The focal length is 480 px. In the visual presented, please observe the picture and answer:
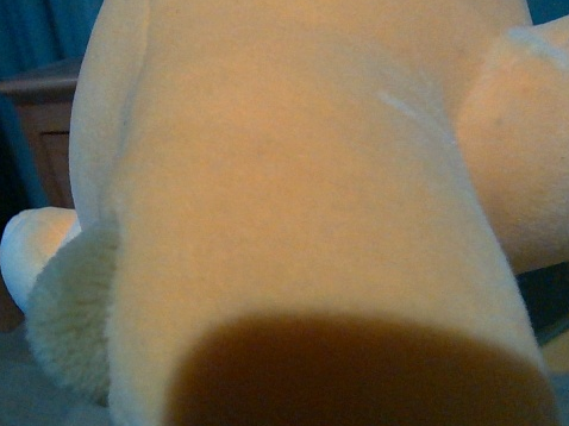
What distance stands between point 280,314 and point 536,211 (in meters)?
0.056

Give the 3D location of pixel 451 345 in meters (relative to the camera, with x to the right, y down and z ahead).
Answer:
(0.022, 0.017, 0.063)

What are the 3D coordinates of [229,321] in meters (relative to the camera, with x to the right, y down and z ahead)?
(-0.007, 0.015, 0.063)

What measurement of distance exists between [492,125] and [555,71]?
15mm

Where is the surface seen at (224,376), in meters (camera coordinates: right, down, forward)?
(-0.008, 0.022, 0.062)

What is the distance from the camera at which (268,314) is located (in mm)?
63

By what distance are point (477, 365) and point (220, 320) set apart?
0.113ft

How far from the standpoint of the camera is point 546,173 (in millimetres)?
88

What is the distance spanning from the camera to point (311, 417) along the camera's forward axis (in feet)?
0.199

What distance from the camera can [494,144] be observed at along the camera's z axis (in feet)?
0.294

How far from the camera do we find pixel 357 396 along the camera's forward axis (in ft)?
0.200

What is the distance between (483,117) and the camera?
0.090m

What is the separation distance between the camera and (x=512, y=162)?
89mm

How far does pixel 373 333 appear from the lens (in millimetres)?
62

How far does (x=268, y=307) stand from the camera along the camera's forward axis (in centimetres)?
6.3
